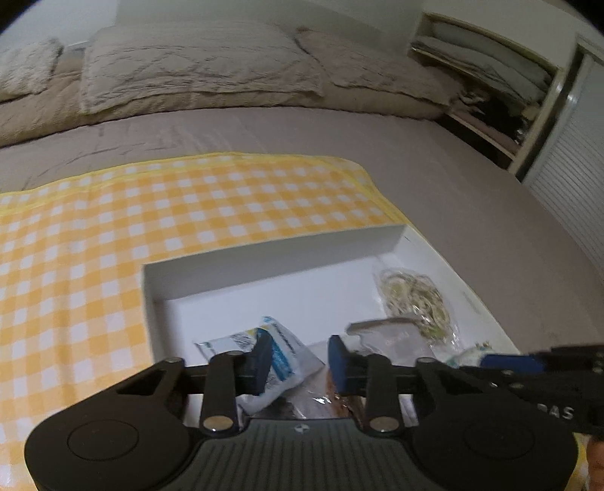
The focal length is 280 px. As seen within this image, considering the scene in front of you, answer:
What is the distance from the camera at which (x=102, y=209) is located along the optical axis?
29.0 centimetres

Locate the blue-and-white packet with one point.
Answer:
[281,340]

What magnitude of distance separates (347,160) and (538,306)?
0.479 metres

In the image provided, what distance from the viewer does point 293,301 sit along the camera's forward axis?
0.273m

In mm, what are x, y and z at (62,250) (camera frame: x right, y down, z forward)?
(-274, -29, 235)

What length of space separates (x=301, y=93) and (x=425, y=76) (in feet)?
2.298

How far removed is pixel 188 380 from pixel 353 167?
50.7 centimetres

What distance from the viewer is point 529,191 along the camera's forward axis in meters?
0.850

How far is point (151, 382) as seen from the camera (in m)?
0.081

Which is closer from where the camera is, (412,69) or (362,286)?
(362,286)

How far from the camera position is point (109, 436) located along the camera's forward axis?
46 mm

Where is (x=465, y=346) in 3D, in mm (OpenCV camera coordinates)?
(196, 85, 287)

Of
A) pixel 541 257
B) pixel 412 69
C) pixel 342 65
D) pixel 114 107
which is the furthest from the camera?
pixel 412 69

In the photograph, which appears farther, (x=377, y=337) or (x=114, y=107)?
(x=114, y=107)

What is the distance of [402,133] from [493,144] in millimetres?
570

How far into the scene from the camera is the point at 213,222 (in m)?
0.323

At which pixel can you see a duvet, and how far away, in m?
(189,76), 0.529 m

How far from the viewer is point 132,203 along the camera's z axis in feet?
1.014

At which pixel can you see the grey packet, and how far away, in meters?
(393, 336), 0.210 meters

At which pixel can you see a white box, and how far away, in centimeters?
(264, 261), 26.6 centimeters

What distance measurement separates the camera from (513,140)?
35.90 inches

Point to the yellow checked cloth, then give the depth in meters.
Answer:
(113, 227), 0.277 meters
